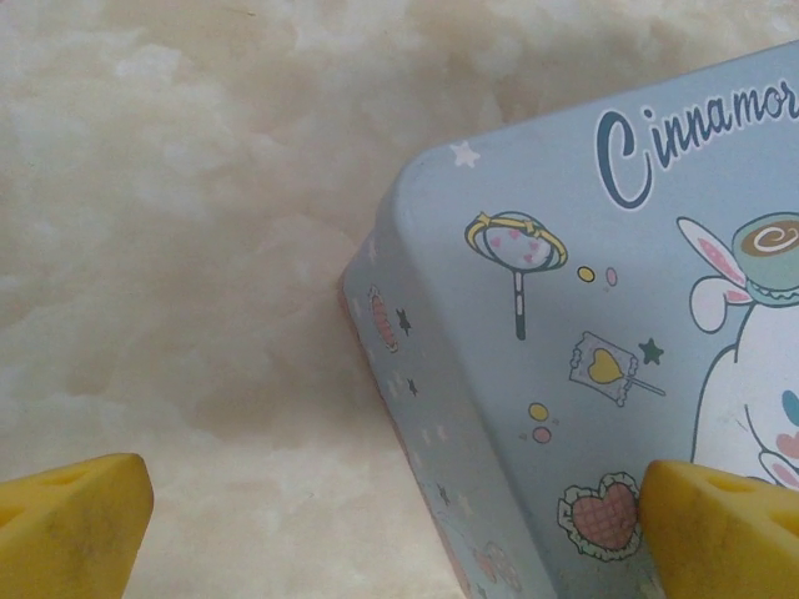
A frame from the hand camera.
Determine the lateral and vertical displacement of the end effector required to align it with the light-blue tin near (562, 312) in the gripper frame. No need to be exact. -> 3 cm right; 3 cm up
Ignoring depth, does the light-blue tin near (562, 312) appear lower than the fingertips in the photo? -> no
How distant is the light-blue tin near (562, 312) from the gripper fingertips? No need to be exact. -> 5 cm
